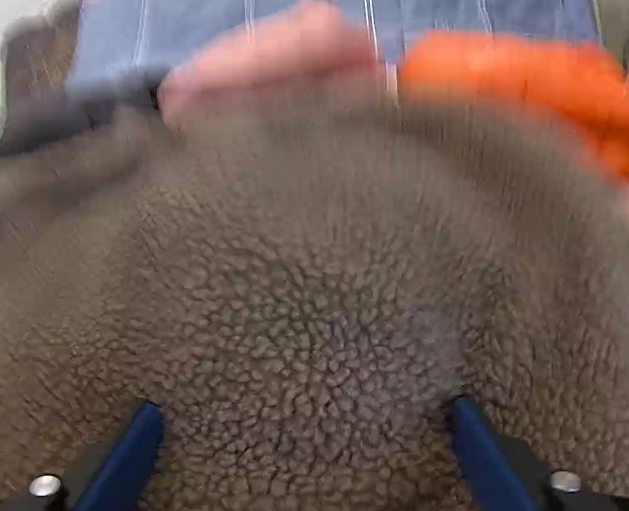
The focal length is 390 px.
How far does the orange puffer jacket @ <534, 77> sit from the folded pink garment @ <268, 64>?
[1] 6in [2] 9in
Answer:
2
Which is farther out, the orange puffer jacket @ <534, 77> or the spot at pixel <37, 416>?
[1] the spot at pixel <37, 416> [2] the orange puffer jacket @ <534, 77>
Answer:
2
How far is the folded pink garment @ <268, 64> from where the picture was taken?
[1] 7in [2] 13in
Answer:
2
